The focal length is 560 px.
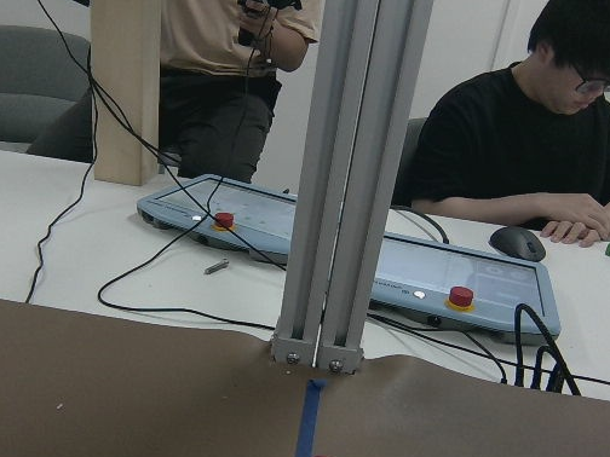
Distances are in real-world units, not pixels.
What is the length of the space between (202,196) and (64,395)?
24.93 inches

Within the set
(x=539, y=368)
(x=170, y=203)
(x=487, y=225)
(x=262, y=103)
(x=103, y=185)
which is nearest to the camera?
(x=539, y=368)

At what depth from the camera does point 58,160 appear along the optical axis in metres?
1.153

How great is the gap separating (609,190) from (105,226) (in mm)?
1053

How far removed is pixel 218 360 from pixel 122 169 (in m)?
0.727

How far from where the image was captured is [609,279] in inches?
37.63

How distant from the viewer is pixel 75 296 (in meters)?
0.684

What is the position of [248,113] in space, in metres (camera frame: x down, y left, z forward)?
(-0.282, 0.138, 1.384)

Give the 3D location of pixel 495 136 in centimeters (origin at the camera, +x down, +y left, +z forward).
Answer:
(-19.6, -40.4, 121.6)

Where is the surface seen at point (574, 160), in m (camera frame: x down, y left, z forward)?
(-0.144, -0.568, 1.210)

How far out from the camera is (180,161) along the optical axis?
1.273 m

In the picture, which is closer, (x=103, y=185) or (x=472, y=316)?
(x=472, y=316)

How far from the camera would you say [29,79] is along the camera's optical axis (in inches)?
85.66

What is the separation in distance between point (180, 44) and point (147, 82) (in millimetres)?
414

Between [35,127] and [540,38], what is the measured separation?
184.7cm

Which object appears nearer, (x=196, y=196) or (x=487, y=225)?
(x=196, y=196)

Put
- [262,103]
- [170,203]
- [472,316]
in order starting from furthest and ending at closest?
[262,103]
[170,203]
[472,316]

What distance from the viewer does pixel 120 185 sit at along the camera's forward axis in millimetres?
1063

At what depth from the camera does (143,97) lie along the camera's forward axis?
3.348ft

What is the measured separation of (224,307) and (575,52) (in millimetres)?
794

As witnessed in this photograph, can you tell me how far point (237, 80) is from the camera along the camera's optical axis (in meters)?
1.432

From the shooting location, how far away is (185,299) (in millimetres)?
714

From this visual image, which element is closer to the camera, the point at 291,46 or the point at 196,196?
the point at 196,196
